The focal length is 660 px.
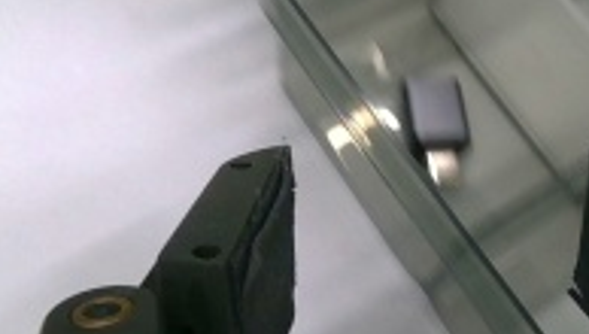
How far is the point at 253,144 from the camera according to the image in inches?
6.22

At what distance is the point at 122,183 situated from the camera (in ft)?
0.501

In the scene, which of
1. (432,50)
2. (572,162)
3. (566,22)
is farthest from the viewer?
(432,50)

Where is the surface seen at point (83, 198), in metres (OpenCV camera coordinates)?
(-0.045, 0.007, 0.151)

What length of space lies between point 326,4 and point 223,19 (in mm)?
27

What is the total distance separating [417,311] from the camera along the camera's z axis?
141mm

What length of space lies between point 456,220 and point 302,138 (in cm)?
6.1

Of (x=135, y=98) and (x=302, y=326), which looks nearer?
(x=302, y=326)

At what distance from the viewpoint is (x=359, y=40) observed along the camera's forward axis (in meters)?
0.171

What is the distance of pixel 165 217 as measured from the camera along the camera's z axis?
0.150 metres

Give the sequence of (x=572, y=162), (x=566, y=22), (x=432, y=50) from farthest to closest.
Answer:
(x=432, y=50) → (x=572, y=162) → (x=566, y=22)

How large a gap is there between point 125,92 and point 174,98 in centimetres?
1.1

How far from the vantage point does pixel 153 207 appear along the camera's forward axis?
151mm

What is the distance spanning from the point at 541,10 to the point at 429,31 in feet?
0.137

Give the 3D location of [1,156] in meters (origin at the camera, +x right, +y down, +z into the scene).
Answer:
(-0.063, -0.002, 0.155)

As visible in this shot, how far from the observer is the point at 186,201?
15.1cm

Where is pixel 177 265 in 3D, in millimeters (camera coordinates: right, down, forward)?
(-11, 9, 63)

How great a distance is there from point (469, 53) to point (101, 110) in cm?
9.1

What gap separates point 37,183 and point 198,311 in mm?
101

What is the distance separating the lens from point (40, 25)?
0.170 metres

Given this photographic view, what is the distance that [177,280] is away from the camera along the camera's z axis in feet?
0.206

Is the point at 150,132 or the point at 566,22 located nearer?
the point at 566,22
